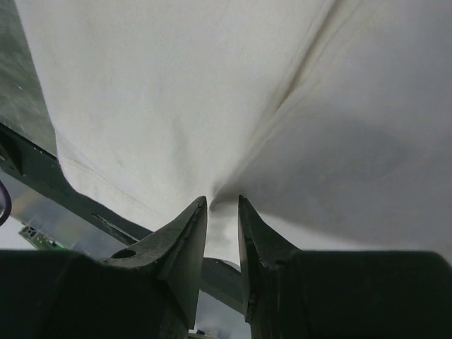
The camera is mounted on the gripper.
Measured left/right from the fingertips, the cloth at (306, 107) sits 0.033m right.
